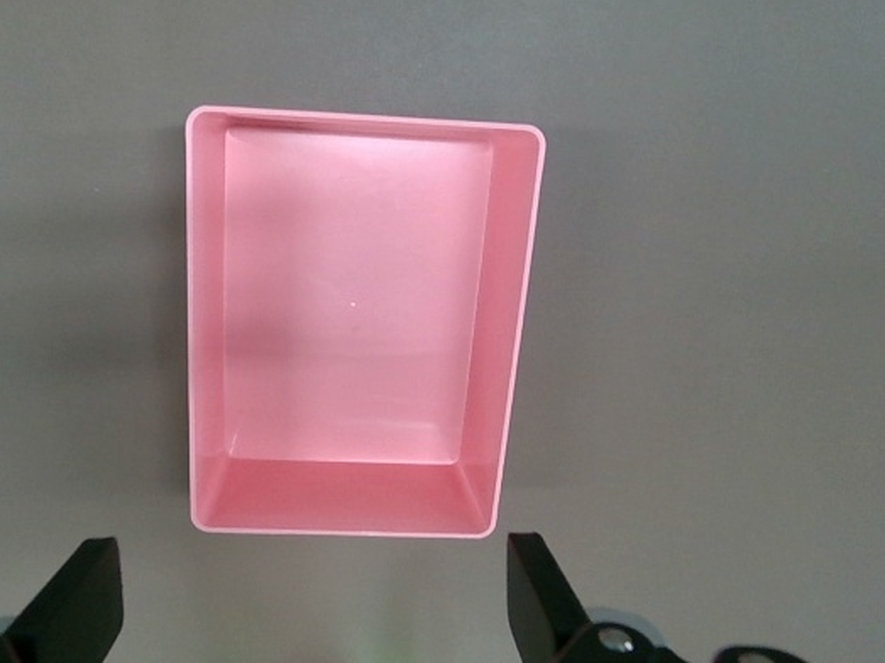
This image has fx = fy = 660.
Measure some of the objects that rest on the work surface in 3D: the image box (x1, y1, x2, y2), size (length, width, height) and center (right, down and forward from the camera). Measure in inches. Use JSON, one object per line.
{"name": "pink plastic tray", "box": [186, 107, 545, 536], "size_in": [12.7, 9.6, 3.4], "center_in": [-2.8, -0.2, 20.6]}

